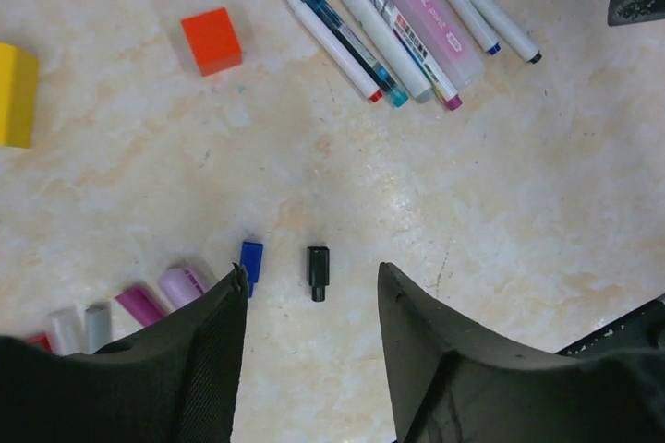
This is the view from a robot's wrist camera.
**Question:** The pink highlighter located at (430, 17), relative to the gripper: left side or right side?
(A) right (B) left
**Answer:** (A)

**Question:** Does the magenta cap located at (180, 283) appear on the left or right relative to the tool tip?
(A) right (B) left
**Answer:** (B)

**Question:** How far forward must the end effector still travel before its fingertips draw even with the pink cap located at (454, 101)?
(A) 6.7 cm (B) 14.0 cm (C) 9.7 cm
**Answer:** (B)

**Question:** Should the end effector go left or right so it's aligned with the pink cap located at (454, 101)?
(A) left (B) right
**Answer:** (B)

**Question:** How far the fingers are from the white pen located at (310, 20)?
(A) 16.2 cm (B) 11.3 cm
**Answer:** (A)

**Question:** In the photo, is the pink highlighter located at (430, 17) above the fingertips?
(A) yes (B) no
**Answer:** (A)

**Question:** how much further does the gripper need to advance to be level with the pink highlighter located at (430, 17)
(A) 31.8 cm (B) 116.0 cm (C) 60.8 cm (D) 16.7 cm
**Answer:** (D)

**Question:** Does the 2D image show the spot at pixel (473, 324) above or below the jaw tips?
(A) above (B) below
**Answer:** (B)

